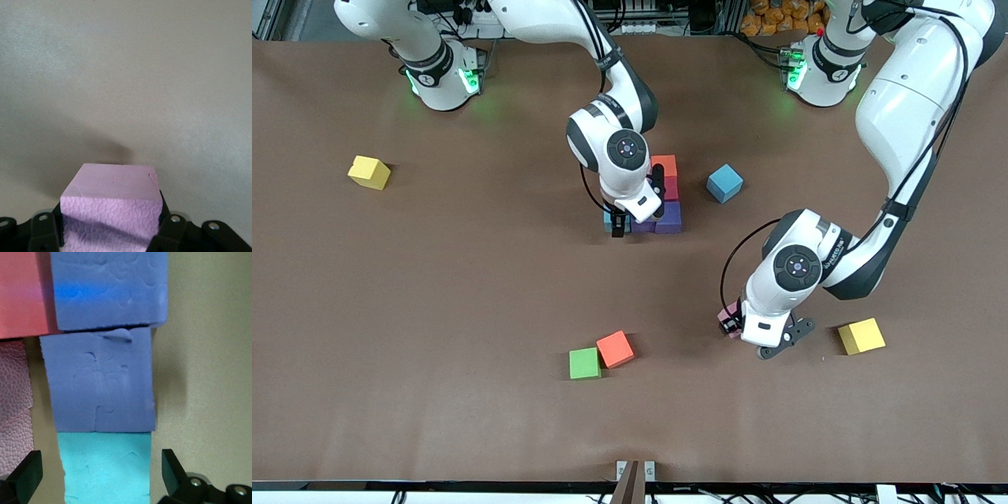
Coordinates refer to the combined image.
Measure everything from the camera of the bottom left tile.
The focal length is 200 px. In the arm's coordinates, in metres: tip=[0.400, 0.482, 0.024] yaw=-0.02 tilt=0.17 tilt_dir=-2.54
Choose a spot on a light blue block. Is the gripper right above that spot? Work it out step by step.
Light blue block: pixel (106, 468)
Where the gripper would land: (102, 452)
Gap right in the picture ≈ 0.011 m
Gap up in the picture ≈ 0.012 m (as if seen from straight overhead; perspective puts the point's pixel below the landing spot)
Picture right, in the arm's axes = (cos(yaw), sin(yaw)) = (cos(-0.02), sin(-0.02)) = (1.000, -0.020)
Picture up, in the arm's axes = (-sin(yaw), cos(yaw)) = (0.020, 1.000)
Move = gap right * picture right + gap up * picture up = 0.011 * (1.000, -0.020) + 0.012 * (0.020, 1.000) = (0.011, 0.012) m
New position = tip + move = (0.400, 0.482) + (0.011, 0.012) = (0.411, 0.494) m
Distance to move = sqrt(0.011^2 + 0.012^2) = 0.016 m
Lined up (within 0.02 m)? 0.016 < 0.02, so yes
